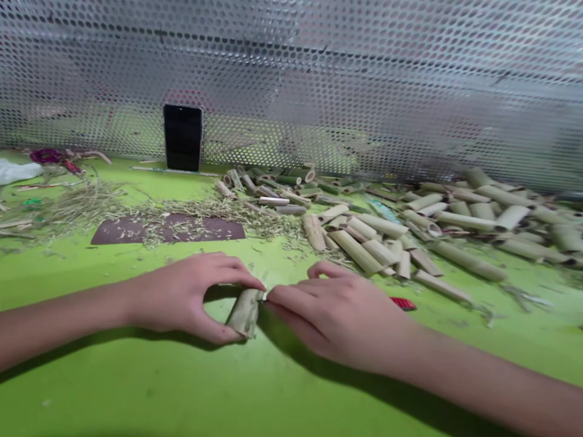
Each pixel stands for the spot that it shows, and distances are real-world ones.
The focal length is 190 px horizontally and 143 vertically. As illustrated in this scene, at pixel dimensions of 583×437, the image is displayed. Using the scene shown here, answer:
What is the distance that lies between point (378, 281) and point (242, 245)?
0.194 metres

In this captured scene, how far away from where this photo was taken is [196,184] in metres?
0.373

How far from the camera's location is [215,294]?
213 mm

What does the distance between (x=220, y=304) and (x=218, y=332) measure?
0.164ft

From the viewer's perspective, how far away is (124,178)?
311 millimetres

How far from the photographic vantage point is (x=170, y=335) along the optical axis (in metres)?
0.159

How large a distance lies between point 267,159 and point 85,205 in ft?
1.300

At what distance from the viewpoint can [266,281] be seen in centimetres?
25.2

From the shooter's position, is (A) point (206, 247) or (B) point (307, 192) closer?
(A) point (206, 247)

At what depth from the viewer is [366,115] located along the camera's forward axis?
41.5 cm

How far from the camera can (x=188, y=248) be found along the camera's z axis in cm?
24.6

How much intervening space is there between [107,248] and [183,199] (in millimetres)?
166

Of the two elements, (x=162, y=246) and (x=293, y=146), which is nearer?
(x=162, y=246)

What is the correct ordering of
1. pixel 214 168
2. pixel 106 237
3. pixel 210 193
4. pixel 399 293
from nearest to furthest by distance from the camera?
pixel 106 237 → pixel 399 293 → pixel 210 193 → pixel 214 168

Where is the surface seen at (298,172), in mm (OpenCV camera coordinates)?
(12, -137, 459)

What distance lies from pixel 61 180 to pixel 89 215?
15.1 cm

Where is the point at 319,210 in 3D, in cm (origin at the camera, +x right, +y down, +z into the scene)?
(4.9, -2.3, 42.5)

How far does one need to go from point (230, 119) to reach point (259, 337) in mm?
465

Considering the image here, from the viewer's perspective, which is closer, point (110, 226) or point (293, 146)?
point (110, 226)

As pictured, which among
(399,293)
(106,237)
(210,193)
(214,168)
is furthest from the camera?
(214,168)

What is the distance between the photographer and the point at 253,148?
0.439m

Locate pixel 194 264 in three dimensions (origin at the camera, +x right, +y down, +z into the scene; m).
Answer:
(-0.096, 0.063, 0.179)

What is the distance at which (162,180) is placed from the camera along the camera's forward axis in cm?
34.6
